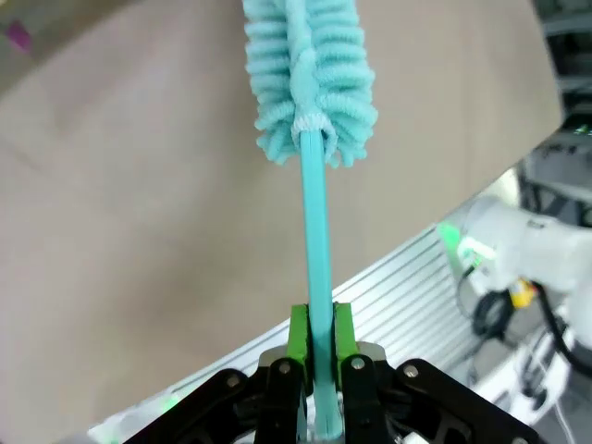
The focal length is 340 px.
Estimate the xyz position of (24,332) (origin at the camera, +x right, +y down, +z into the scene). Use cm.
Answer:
(-35.3, 13.5, 31.1)

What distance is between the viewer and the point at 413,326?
0.674 meters

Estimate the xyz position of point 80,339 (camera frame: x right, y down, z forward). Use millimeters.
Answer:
(-272, 140, 338)

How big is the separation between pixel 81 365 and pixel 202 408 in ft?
1.235

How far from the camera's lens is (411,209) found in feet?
1.400

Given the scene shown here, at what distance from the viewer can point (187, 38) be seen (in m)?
0.295

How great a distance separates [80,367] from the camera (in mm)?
346

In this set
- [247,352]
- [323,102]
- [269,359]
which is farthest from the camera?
[247,352]

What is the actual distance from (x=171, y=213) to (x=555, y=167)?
2353 millimetres

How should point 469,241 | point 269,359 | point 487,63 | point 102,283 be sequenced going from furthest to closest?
point 469,241
point 487,63
point 102,283
point 269,359

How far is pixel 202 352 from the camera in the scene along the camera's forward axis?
0.390 m

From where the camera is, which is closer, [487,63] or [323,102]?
[323,102]

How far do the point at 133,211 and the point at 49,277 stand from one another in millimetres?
137

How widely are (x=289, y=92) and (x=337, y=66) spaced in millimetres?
25

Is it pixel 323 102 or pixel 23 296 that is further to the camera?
pixel 23 296

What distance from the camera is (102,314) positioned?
34.0 cm

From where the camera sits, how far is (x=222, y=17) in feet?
0.980

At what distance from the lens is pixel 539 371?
2.442 feet

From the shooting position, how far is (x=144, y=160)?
0.316 meters

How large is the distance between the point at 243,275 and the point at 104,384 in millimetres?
251

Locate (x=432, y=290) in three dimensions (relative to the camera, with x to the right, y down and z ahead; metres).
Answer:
(0.281, 0.134, 0.663)
